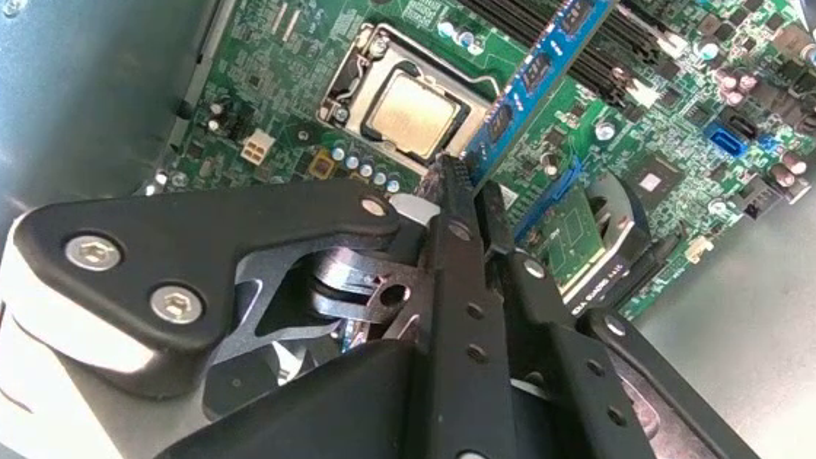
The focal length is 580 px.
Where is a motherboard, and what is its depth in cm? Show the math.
Pixel: (394, 12)
Endpoints: (237, 2), (802, 174)
Span in pixels = sqrt((802 - 237)^2 + (174 - 2)^2) = 591 px
Real span ≈ 25.3 cm
Depth = focal length * real span / span in pixels = 580 * 25.3 / 591 = 24.8 cm
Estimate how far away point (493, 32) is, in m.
0.239
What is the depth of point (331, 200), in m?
0.112
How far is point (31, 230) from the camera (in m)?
0.073
